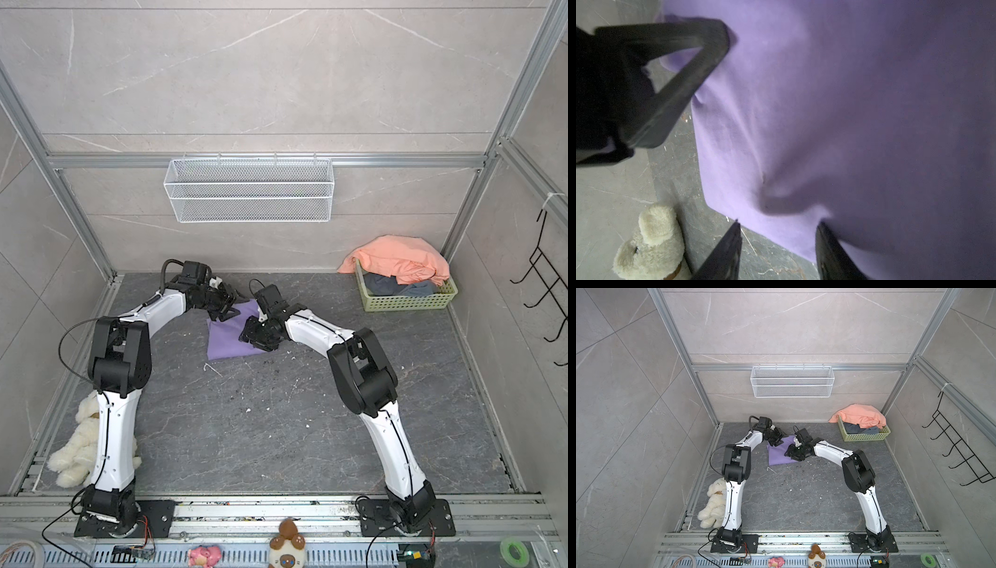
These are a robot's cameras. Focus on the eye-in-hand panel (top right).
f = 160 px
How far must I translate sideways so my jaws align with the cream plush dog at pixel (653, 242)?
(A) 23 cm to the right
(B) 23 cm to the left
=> B
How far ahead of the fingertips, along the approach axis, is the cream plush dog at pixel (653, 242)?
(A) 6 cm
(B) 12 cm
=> B
